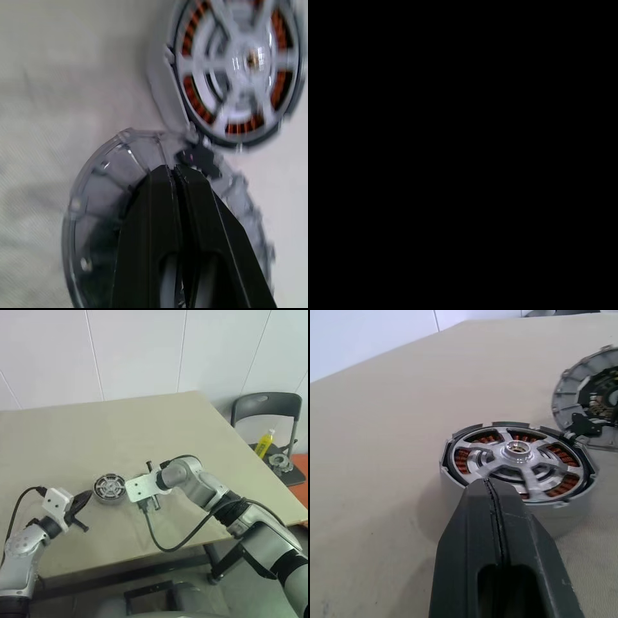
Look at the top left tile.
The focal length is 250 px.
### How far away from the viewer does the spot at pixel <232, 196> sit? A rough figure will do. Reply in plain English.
The camera is 12 centimetres from the spot at pixel <232, 196>.

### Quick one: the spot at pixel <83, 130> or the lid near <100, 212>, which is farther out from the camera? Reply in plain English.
The spot at pixel <83, 130> lies farther out.

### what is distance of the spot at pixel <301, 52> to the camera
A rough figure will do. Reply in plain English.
Its depth is about 14 centimetres.

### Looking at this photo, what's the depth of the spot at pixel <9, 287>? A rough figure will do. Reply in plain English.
I'd estimate 11 centimetres.

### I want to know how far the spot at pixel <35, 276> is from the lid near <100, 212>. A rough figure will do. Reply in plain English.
The distance is about 5 centimetres.

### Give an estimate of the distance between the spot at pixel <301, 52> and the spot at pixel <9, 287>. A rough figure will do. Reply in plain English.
Approximately 18 centimetres.

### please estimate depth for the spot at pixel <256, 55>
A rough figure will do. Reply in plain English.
I'd say 13 centimetres.

